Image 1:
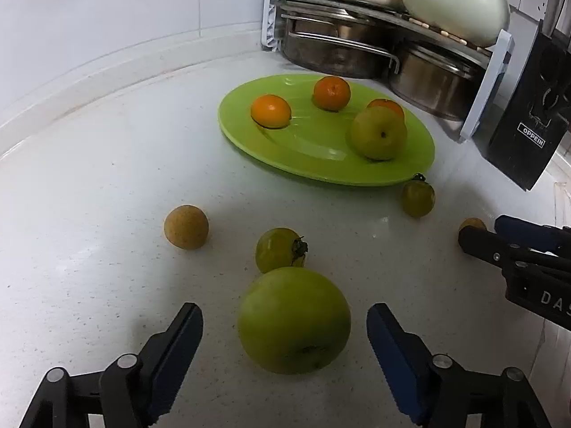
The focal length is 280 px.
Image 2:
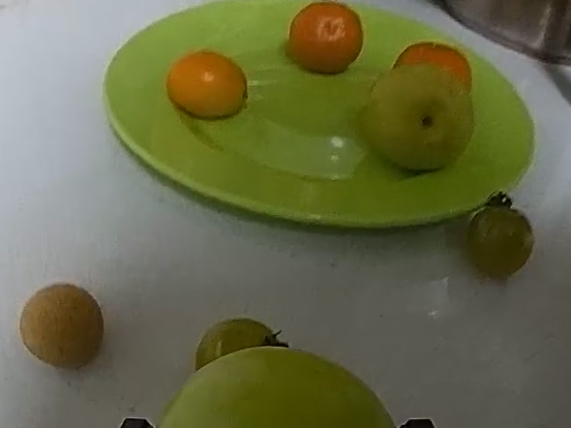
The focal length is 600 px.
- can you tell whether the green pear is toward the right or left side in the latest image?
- Right
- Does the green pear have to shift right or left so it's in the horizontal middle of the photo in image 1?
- Left
